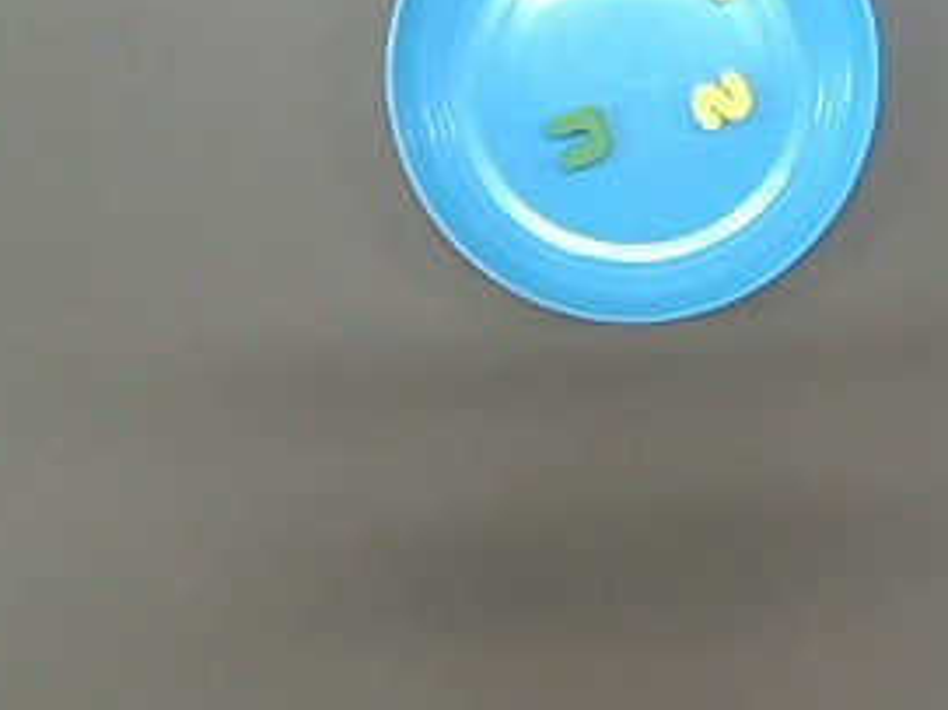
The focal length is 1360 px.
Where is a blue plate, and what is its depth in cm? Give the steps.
Pixel: (631, 57)
Opposite edges: (390, 71), (876, 71)
Span in the image = 876 - 390 = 486 px
Real span: about 19.5 cm
Distance = focal length * real span / span in the image = 1360 * 19.5 / 486 = 54.6 cm
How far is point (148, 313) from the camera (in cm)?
59.1
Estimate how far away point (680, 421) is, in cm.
59.5
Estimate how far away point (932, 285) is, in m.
0.58
